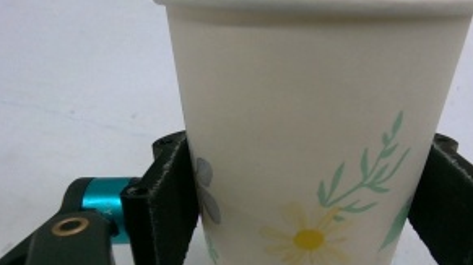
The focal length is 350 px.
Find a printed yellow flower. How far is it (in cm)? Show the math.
Pixel: (308, 243)
Endpoints: (267, 238), (345, 238)
Span in pixels = 345 - 267 = 78 px
True span ≈ 1.7 cm
Depth = focal length × true span / span in pixels = 350 × 1.7 / 78 = 7.6 cm
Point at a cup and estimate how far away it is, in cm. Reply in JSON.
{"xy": [314, 64], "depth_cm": 5.6}
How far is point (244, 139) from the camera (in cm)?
6.6
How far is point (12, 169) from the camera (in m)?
0.172
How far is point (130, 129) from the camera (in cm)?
19.0
